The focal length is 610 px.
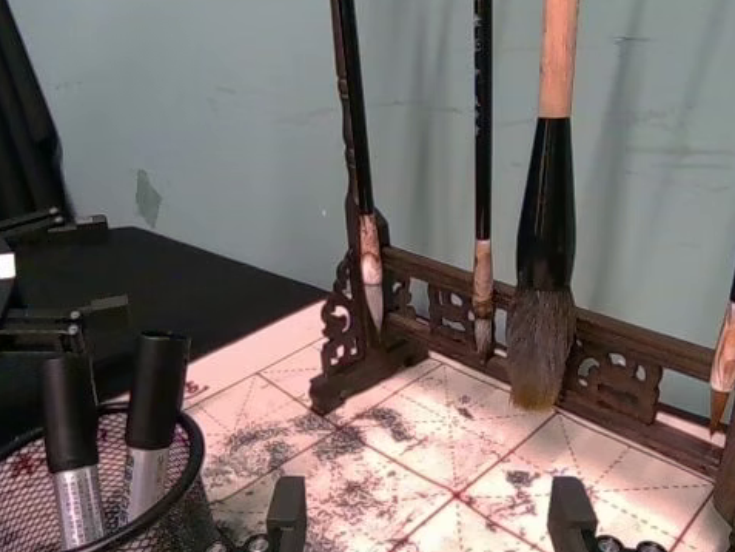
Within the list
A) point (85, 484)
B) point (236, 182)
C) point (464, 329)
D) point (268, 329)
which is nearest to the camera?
point (85, 484)

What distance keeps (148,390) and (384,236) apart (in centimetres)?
20.8

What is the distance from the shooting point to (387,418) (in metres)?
0.399

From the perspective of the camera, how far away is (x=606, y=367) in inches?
11.20

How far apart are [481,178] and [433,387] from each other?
18.4 centimetres

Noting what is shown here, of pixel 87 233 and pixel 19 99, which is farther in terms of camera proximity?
pixel 19 99

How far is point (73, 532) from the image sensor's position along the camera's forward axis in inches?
8.50

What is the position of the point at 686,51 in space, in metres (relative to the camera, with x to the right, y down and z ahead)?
(0.174, -0.122, 0.324)

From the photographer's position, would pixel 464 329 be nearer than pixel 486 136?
No

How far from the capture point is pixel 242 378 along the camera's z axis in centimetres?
46.3

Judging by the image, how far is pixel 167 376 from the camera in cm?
19.6

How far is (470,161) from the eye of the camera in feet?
1.472

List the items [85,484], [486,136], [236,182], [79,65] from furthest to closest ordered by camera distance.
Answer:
[79,65]
[236,182]
[486,136]
[85,484]

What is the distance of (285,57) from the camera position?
54.8 cm

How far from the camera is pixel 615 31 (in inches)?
13.66

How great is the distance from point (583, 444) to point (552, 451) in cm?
2.0

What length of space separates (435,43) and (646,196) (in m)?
0.183

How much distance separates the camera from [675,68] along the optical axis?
331 millimetres

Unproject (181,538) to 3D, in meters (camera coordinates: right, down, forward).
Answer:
(-0.070, 0.099, 0.226)

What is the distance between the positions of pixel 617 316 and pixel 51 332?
34.0 centimetres

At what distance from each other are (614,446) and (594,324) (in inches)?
4.48

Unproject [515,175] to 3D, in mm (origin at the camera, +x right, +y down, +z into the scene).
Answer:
(103, -70, 421)
